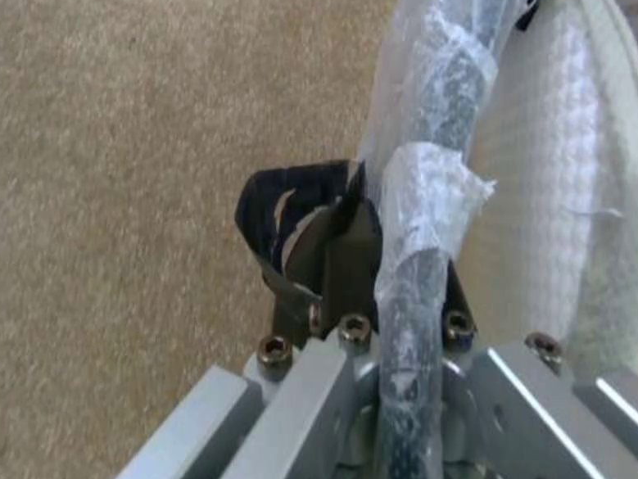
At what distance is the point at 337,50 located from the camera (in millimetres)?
443

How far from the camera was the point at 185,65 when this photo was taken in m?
0.382

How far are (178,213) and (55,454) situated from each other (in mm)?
153

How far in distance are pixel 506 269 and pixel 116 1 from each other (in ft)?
1.259

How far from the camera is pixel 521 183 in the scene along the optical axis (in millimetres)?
158

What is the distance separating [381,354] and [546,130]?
0.321 feet

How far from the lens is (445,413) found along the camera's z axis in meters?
0.097

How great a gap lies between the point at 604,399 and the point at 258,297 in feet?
0.949

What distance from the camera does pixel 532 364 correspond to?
83 mm

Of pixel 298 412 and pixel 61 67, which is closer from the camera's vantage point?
pixel 298 412

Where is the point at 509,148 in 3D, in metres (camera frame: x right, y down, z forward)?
(0.080, -0.029, 0.163)

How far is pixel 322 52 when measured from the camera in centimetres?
43.6

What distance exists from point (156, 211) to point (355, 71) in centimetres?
23.8

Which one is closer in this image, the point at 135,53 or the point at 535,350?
the point at 535,350

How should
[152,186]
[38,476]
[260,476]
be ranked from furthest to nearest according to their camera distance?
[152,186]
[38,476]
[260,476]

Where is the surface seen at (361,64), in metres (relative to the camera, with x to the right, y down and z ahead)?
(0.048, -0.148, 0.448)

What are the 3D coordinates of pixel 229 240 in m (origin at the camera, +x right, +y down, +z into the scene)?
(-0.077, 0.000, 0.351)

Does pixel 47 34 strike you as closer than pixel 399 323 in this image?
No

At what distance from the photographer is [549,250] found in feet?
0.477

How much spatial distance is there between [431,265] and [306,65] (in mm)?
357

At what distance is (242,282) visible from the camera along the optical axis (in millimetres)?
344

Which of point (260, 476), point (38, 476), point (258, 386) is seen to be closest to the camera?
point (260, 476)

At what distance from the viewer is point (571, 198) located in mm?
135
